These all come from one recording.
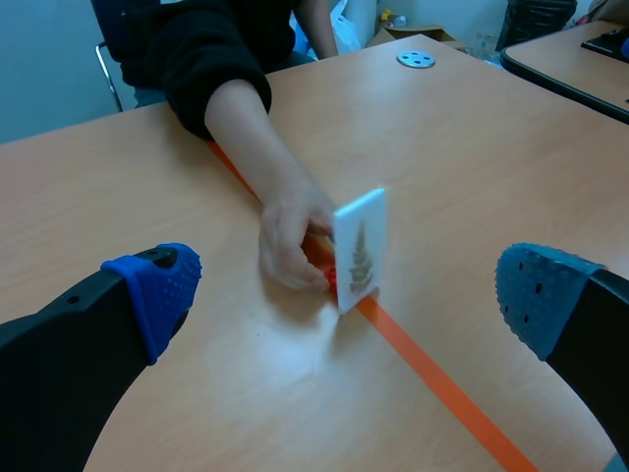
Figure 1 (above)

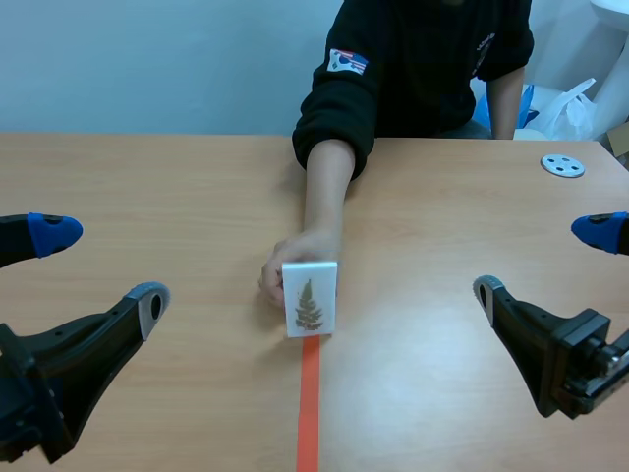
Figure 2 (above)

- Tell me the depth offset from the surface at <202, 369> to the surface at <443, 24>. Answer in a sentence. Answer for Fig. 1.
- Along the depth axis, the surface at <443, 24> lies beyond the surface at <202, 369> by 203.1 cm.
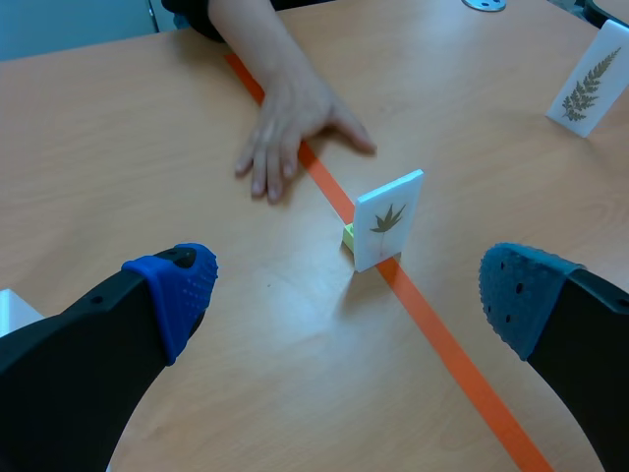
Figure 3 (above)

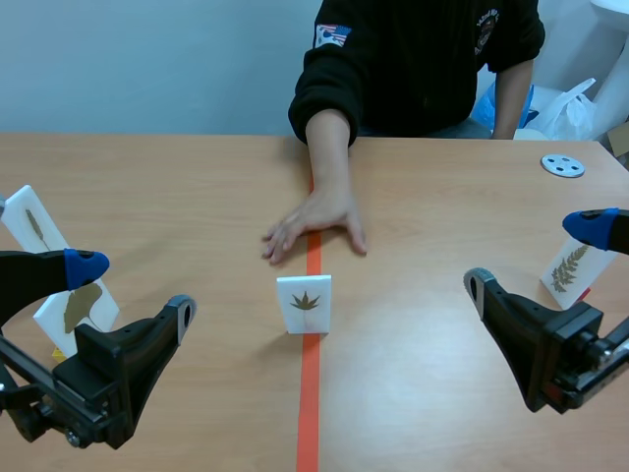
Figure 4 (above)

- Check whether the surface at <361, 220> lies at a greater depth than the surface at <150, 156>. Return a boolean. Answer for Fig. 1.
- false
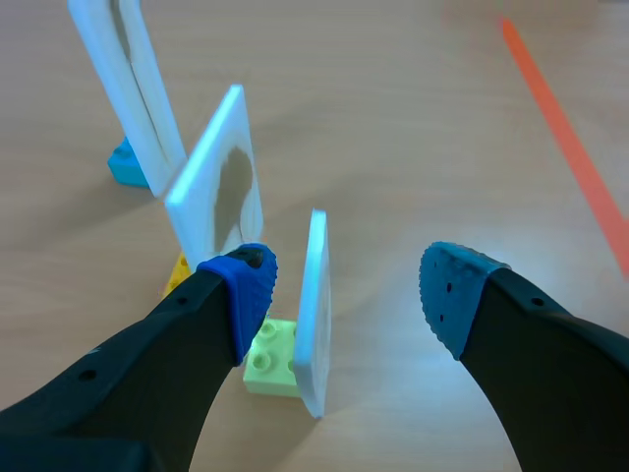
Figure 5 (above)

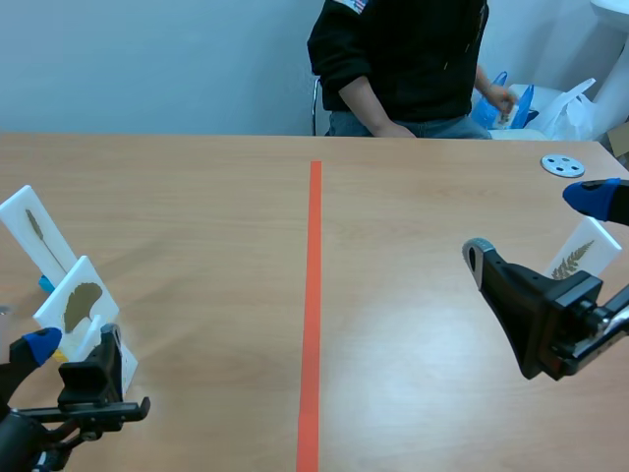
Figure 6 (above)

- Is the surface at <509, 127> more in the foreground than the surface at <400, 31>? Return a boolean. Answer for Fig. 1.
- true
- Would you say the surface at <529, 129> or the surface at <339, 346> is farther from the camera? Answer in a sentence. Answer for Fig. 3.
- Checking the surface at <529, 129> against the surface at <339, 346>, the farther from the camera turns out to be the surface at <529, 129>.
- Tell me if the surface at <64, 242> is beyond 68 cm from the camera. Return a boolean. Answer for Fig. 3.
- false
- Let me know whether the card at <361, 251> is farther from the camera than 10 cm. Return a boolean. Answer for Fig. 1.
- true
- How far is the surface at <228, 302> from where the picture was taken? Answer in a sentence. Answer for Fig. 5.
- In camera coordinates, the surface at <228, 302> has a depth of 11.1 cm.
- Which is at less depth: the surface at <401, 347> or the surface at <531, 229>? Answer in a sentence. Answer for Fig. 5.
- Of the surface at <401, 347> and the surface at <531, 229>, the lower depth value goes to the surface at <401, 347>.
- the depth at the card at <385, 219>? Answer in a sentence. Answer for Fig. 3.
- The z-distance from the camera to the card at <385, 219> is 29.4 cm.
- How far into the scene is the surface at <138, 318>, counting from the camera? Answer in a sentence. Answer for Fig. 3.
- The camera is separated from the surface at <138, 318> by 8.7 cm.
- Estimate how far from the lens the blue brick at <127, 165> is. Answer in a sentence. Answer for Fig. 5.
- From the lens, the blue brick at <127, 165> is about 25.5 cm away.
